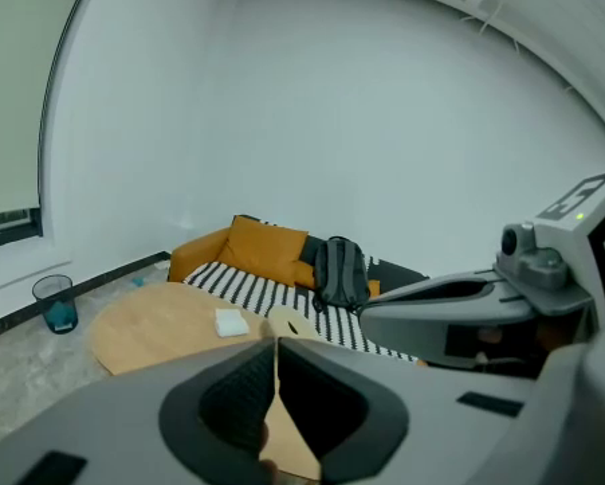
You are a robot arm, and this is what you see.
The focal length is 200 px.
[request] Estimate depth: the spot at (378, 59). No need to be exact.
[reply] The spot at (378, 59) sits about 112 cm away.
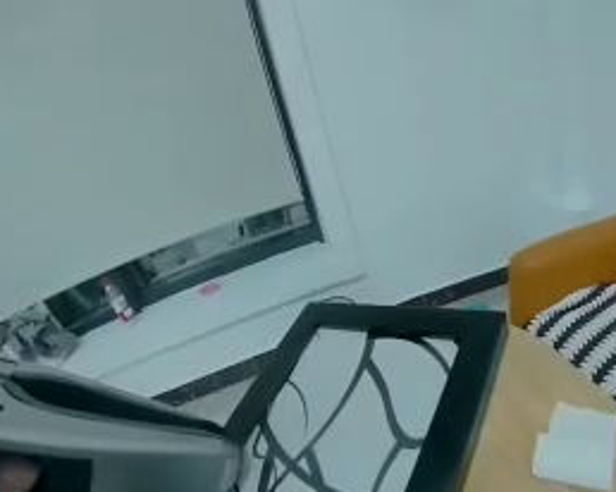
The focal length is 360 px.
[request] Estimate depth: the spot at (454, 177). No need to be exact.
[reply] The spot at (454, 177) sits about 137 cm away.
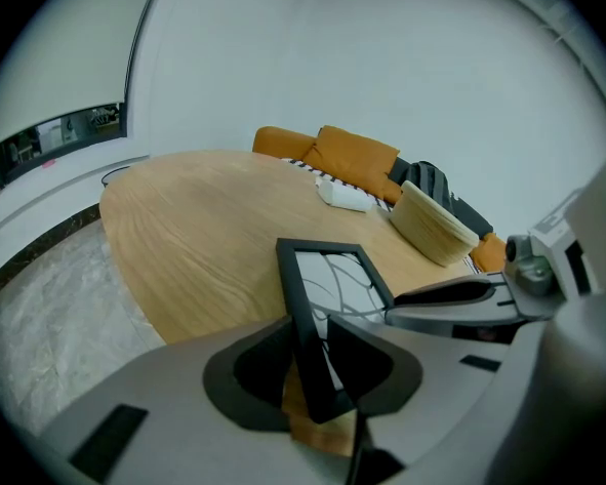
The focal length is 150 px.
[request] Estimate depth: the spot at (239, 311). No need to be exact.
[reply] The spot at (239, 311) sits about 10 cm away.
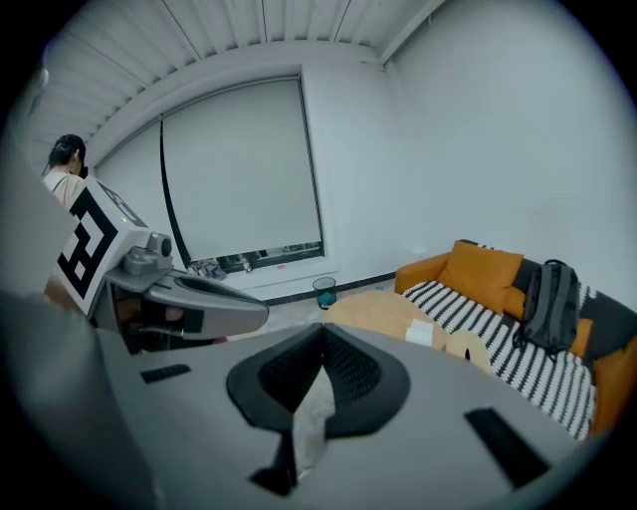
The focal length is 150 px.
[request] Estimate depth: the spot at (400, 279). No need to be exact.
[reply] The spot at (400, 279) sits about 96 cm away.
